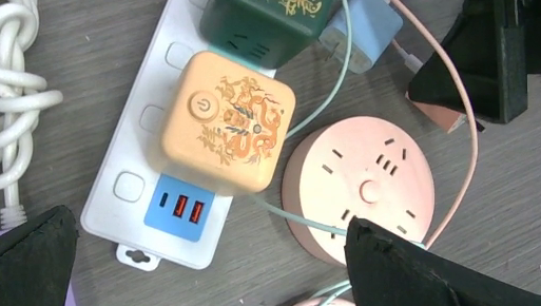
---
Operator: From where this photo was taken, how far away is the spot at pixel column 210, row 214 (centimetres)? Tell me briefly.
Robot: Roughly 26.5cm.
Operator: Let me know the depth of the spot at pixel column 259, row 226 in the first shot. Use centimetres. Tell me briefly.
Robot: 30.5cm from the camera.
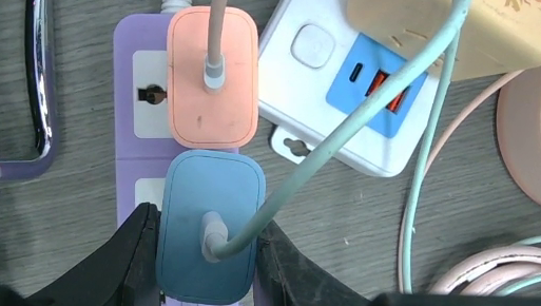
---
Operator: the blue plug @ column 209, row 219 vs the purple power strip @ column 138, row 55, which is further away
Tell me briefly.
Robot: It would be the purple power strip.
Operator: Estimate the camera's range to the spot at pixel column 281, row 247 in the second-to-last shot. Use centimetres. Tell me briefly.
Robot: Roughly 30.8cm from the viewpoint.
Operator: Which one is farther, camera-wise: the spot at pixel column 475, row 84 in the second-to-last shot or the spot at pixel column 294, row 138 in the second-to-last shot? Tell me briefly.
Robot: The spot at pixel column 294, row 138 in the second-to-last shot lies farther out.
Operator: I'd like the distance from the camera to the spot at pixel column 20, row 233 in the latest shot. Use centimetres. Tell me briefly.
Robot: 19.3cm or so.
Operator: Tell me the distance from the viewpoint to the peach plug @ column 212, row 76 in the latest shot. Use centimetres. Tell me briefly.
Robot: Roughly 12.9cm.
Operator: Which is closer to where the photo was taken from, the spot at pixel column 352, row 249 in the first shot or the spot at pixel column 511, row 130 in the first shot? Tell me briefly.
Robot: Going with the spot at pixel column 352, row 249 in the first shot.
